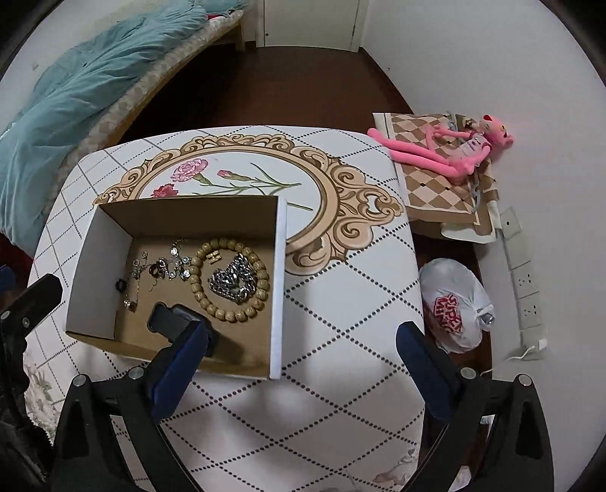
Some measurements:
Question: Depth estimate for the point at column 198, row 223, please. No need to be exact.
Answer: 0.19 m.

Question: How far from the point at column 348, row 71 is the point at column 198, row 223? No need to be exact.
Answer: 1.76 m.

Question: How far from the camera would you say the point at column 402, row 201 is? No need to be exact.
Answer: 0.26 m.

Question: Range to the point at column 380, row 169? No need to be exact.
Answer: 0.27 m.

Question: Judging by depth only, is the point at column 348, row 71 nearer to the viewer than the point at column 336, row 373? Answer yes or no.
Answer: No.

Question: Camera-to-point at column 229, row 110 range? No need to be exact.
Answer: 0.99 m.

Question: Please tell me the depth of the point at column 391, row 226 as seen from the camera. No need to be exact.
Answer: 0.24 m.

